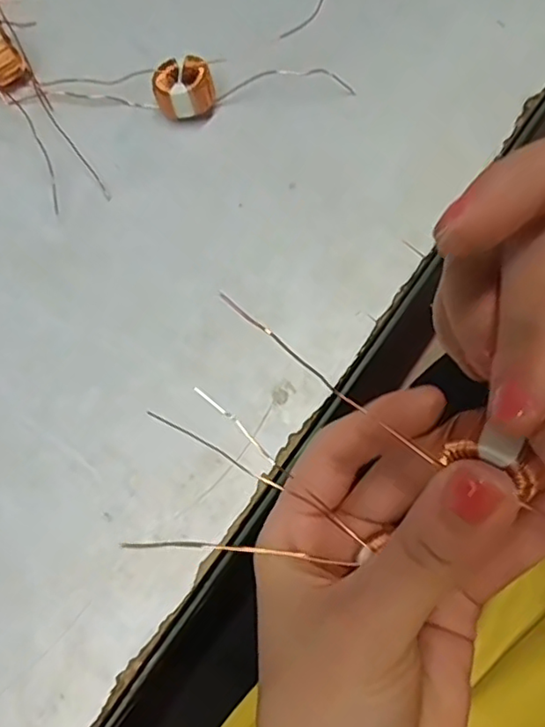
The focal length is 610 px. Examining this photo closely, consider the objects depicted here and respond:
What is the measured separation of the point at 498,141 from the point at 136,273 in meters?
0.168

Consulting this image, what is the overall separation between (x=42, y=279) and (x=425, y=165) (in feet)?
0.552

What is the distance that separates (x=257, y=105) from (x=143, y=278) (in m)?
0.091

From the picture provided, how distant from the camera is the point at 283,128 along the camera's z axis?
270 mm

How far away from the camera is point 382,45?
291 millimetres

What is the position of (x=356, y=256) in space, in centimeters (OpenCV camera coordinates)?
(3.4, -4.3, 25.6)

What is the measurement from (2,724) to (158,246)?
0.607ft

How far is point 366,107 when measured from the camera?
0.917 ft

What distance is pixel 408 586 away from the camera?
0.146 meters

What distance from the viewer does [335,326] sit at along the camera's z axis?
24.6 centimetres

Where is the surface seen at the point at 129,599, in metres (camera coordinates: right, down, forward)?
(-0.051, 0.084, 0.209)

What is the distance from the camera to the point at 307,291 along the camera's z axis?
25.1 cm

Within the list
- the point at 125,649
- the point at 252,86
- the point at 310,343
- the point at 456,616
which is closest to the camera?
the point at 456,616

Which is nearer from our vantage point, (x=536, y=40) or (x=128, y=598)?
(x=128, y=598)

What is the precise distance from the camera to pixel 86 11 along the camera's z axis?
293 mm

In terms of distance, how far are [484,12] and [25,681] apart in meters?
0.340

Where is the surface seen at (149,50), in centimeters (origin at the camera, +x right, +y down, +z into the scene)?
(-5.6, -14.1, 28.9)

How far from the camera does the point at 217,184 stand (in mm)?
264

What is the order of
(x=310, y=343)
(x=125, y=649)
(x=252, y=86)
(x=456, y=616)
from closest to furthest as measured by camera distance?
(x=456, y=616) < (x=125, y=649) < (x=310, y=343) < (x=252, y=86)

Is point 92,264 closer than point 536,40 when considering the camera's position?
Yes

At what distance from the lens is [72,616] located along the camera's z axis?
207mm

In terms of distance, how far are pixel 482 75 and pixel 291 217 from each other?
11.2cm
